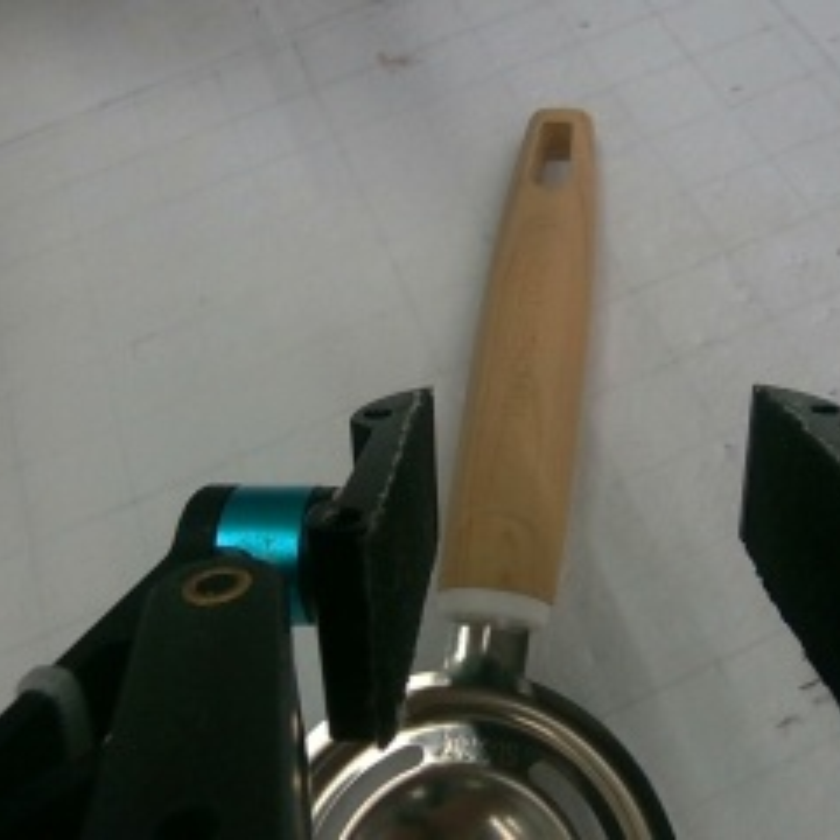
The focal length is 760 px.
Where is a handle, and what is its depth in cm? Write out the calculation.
Position in the image: (523, 411)
Endpoints: (474, 358), (582, 374)
Size in the image = √((582 - 474)² + (374 - 358)²) = 109 px
Actual size ≈ 2.2 cm
Depth = focal length × actual size / size in the image = 760 × 2.2 / 109 = 15.3 cm
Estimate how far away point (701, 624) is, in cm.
14.3
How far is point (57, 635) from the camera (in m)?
0.153
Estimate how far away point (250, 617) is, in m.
0.062
